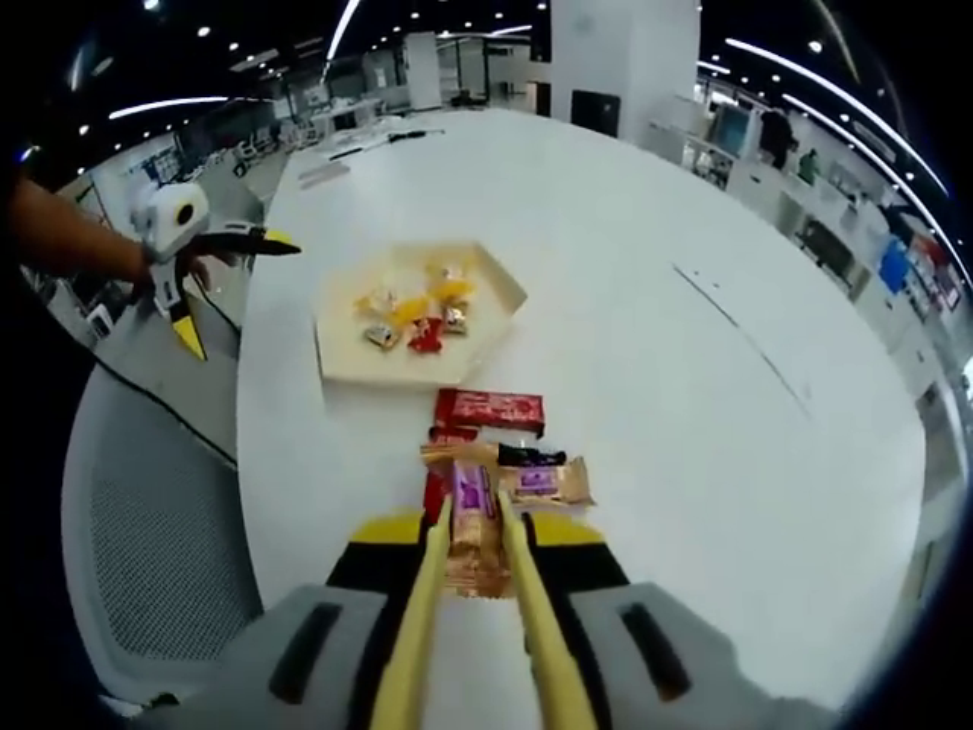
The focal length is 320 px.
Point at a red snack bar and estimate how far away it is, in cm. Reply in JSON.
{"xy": [519, 411], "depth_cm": 24.3}
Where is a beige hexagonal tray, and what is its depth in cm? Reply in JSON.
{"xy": [350, 358], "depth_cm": 29.1}
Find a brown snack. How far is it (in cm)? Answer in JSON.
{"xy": [532, 485], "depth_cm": 20.0}
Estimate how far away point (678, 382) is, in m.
0.267
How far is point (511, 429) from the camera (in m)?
0.244
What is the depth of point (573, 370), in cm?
28.1
